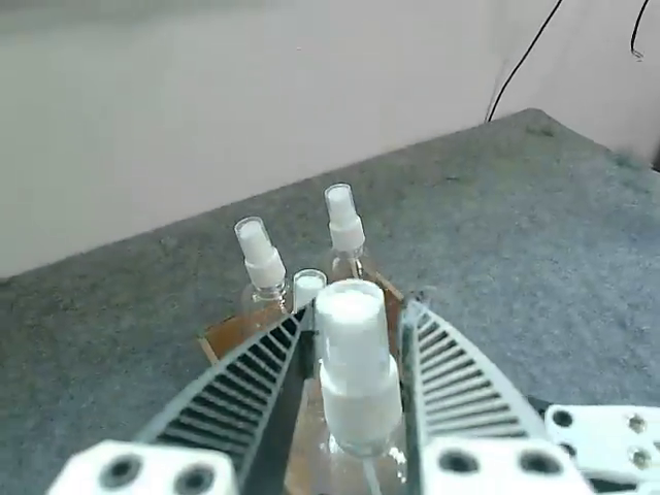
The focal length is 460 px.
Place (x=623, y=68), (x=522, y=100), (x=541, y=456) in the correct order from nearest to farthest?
(x=541, y=456)
(x=522, y=100)
(x=623, y=68)

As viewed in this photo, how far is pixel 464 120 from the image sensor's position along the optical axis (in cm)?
67.9

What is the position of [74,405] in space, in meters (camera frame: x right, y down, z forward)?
(-0.190, 0.119, 0.349)

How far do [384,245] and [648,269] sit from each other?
0.261 metres

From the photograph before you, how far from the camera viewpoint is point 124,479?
74mm

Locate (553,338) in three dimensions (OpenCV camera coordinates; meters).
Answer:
(0.191, 0.078, 0.399)

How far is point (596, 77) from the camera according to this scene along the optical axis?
782 mm

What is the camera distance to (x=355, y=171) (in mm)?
590

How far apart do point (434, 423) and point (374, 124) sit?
0.540m

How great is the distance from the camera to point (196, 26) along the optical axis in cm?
41.9

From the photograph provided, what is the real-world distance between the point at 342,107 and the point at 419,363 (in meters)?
0.487

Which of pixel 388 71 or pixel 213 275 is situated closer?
pixel 213 275

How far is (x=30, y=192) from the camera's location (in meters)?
0.420

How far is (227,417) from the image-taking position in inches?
3.61

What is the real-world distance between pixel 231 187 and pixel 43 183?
181mm

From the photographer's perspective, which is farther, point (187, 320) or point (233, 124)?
point (233, 124)

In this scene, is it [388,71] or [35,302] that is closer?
[35,302]

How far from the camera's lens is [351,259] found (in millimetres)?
329

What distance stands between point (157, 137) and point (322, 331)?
1.277 ft

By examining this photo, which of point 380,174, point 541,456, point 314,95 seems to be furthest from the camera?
point 380,174

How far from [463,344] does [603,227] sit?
1.607 ft

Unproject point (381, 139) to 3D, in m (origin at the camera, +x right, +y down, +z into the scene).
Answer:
(0.067, -0.141, 0.612)

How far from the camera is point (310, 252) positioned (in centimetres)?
47.7
